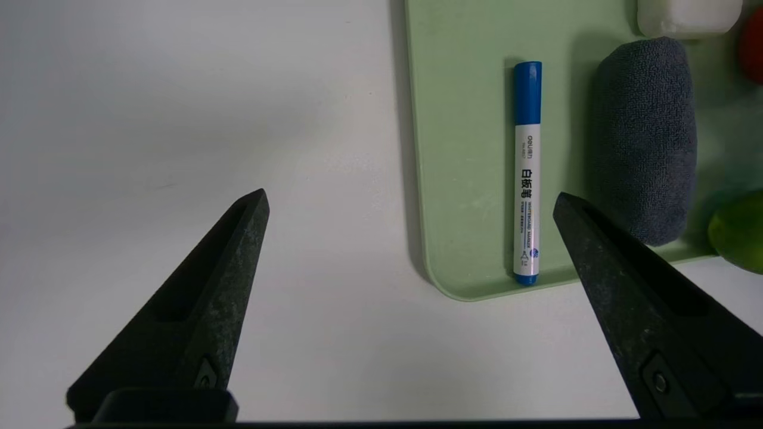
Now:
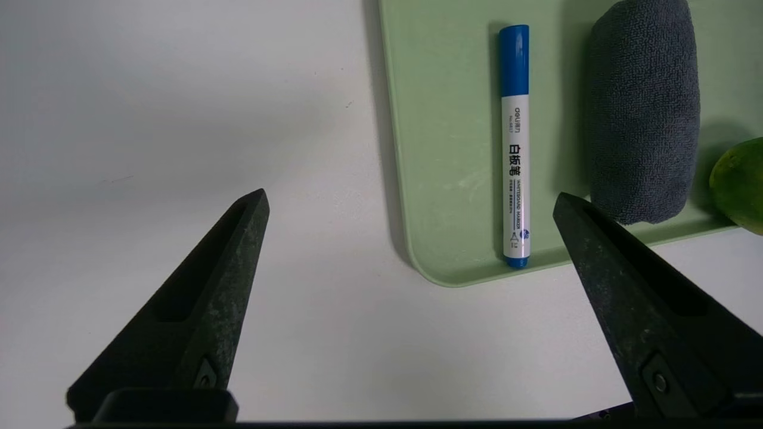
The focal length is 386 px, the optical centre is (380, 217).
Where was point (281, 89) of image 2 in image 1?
[314, 111]
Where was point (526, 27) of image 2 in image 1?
[539, 64]
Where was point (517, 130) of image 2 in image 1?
[529, 156]
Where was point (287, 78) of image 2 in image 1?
[320, 101]
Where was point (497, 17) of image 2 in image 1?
[513, 53]
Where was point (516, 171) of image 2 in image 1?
[527, 194]
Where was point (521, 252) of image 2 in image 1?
[530, 270]
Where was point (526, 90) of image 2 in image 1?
[538, 120]
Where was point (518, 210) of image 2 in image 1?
[529, 230]
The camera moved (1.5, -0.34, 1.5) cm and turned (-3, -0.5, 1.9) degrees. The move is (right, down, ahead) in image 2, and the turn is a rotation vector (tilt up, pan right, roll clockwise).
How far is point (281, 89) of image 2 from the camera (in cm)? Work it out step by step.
Same point in image 1: (314, 111)
Lens distortion: small
With the camera's turn undone = (314, 111) rotated by (3, 0.5, -1.9) degrees = (313, 91)
Parallax in x = 313 - 281 = 32 px
Pixels from centre = 313 - 380 = -67 px
Depth = (focal length · move right - pixels from centre · move ahead) / parallax = (386 · 1.5 - (-67) · 1.5) / 32 = (579 - (-100.5)) / 32 = 679.5 / 32 = 21.2 cm
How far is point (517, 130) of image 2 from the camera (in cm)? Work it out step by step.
Same point in image 1: (529, 156)
Lens distortion: small
With the camera's turn undone = (529, 156) rotated by (3, 0.5, -1.9) degrees = (532, 130)
Parallax in x = 532 - 517 = 15 px
Pixels from centre = 532 - 380 = 152 px
Depth = (focal length · move right - pixels from centre · move ahead) / parallax = (386 · 1.5 - 152 · 1.5) / 15 = (579 - 228) / 15 = 351 / 15 = 23.4 cm
